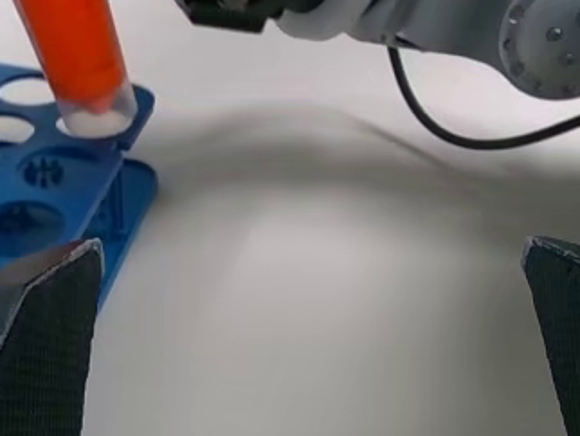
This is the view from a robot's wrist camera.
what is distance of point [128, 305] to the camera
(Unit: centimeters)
24.6 centimeters
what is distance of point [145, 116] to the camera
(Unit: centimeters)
26.9 centimeters
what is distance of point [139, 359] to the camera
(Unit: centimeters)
22.7 centimeters
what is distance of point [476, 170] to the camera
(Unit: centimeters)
34.1 centimeters
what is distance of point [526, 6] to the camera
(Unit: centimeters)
25.6 centimeters
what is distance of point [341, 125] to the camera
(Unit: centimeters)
36.2 centimeters
